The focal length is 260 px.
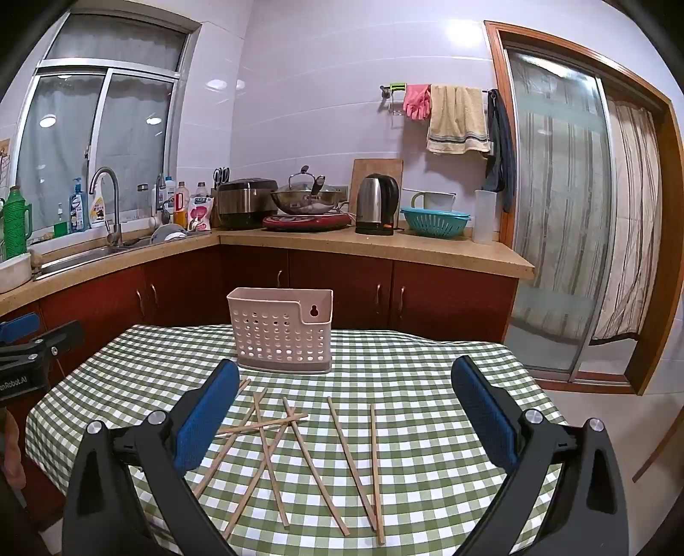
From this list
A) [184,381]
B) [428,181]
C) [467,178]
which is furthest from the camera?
[428,181]

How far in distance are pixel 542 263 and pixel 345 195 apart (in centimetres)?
119.4

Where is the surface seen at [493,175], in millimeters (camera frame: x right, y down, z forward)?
(648, -490, 934)

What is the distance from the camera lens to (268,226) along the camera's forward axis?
102.5 centimetres

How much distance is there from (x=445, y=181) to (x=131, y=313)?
1387mm

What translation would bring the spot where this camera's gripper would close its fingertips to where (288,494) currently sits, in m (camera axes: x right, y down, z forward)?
(-0.065, 0.200, 0.099)

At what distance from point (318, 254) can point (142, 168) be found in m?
1.337

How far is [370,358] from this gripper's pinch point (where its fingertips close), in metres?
0.408

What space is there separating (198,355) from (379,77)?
4.805ft

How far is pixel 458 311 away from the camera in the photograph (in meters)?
0.707

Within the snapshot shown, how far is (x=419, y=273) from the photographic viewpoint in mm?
723

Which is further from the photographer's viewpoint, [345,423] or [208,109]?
[208,109]

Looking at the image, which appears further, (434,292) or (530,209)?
(530,209)

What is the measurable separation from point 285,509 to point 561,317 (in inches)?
67.94

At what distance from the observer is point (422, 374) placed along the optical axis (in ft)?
1.537

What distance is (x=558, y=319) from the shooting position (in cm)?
121.5

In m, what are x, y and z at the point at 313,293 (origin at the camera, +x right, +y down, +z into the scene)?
(-0.057, 0.009, 0.479)

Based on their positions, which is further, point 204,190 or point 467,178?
point 204,190

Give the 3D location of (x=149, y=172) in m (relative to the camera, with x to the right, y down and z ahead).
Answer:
(-1.203, -0.720, 1.172)

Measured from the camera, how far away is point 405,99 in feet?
3.108

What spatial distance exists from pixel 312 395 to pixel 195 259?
771mm

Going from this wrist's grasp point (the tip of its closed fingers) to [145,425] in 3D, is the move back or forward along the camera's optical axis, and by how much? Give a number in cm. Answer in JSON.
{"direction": "back", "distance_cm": 7.1}

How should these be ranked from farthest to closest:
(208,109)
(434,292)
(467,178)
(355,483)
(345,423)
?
(208,109), (467,178), (434,292), (345,423), (355,483)

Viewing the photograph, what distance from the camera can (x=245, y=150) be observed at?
1.484 metres

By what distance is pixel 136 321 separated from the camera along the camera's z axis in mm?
666

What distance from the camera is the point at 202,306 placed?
95.7cm

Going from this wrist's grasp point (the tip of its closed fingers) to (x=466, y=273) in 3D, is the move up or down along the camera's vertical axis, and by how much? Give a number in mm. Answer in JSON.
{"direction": "up", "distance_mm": 78}
